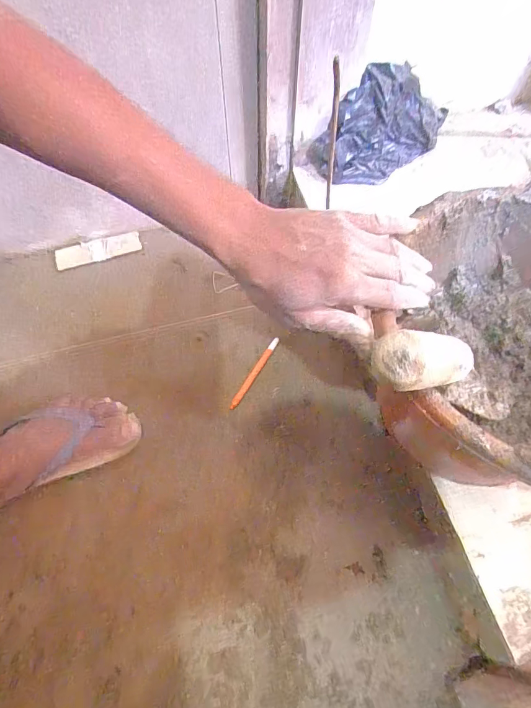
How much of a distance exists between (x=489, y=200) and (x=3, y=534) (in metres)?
0.633

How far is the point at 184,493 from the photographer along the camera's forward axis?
55.8cm

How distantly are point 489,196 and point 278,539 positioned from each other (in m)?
0.441

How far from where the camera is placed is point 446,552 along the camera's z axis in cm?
48.2

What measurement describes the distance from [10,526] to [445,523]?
1.693ft

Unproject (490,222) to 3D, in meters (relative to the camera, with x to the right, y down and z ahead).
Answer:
(0.215, -0.126, 0.403)

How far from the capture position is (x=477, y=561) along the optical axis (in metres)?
0.417

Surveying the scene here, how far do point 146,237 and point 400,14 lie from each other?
19.66 inches

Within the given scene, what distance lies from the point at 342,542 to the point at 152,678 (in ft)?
0.832

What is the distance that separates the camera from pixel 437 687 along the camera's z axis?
43.8 centimetres

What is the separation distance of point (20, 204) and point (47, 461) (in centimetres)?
42.8

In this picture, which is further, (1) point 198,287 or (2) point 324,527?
(1) point 198,287

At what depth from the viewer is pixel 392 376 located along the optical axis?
228mm

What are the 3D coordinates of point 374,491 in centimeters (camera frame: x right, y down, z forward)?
(13.8, 17.3, 53.2)

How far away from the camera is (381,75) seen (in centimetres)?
58.8

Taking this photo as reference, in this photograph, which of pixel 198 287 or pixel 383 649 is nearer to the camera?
pixel 383 649

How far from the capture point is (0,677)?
431 millimetres

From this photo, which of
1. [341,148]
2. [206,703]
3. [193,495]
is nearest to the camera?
[206,703]

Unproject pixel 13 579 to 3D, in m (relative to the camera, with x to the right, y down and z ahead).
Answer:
(-0.286, 0.257, 0.481)

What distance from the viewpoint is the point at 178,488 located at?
1.836ft

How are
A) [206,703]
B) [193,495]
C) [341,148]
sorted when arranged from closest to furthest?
[206,703] < [193,495] < [341,148]

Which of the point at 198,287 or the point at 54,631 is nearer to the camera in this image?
the point at 54,631

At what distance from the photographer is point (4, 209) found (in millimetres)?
686
